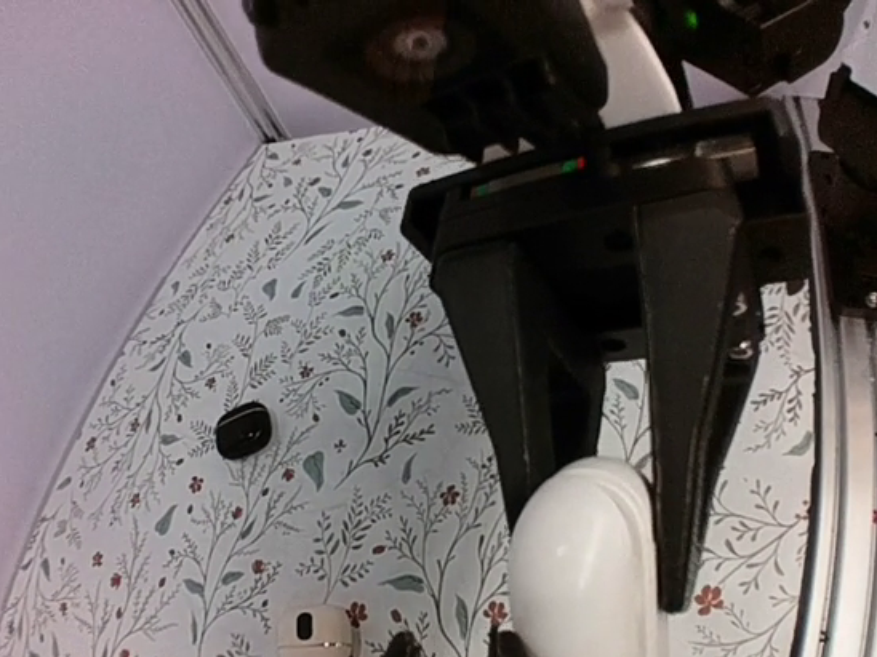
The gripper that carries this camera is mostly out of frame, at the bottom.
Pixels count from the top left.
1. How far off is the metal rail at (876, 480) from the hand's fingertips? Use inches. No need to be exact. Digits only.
13
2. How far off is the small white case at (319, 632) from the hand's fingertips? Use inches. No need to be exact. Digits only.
10
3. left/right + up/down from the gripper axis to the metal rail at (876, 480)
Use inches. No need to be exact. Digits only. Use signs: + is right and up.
[11, -4]
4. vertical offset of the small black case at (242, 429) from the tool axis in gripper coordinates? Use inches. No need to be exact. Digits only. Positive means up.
-5
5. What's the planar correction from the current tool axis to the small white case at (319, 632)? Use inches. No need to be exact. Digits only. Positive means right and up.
[-3, -8]
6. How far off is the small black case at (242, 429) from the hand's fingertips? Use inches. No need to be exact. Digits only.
15
